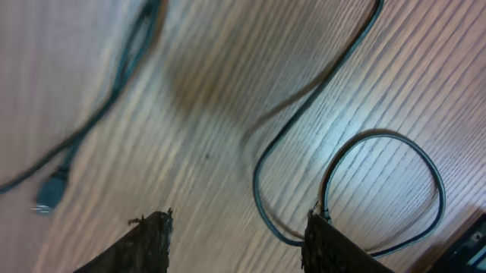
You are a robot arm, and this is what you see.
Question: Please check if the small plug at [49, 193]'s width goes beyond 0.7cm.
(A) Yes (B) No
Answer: A

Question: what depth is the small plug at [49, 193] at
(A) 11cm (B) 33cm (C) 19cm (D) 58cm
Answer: C

